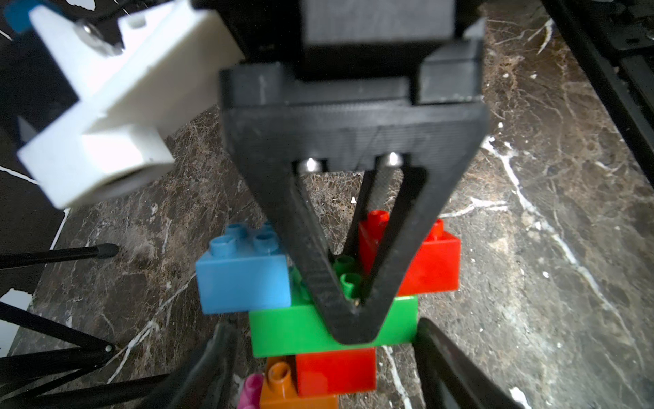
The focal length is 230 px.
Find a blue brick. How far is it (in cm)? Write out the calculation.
Position in the image: (244, 284)
Edge pixels: (195, 271), (286, 263)
Span in the image = √((286 − 195)² + (271 − 263)²) = 91 px
Actual span ≈ 3.1 cm
Depth = focal length × actual span ÷ span in the image = 230 × 3.1 ÷ 91 = 7.8 cm
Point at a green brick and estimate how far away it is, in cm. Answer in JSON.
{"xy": [290, 333], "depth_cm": 8.5}
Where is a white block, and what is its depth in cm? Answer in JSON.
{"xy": [106, 117], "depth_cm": 6.9}
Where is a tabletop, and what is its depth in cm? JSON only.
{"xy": [548, 212], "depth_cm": 20.8}
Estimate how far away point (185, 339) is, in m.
0.24
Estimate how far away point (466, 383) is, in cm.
6.2
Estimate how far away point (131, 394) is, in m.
0.18
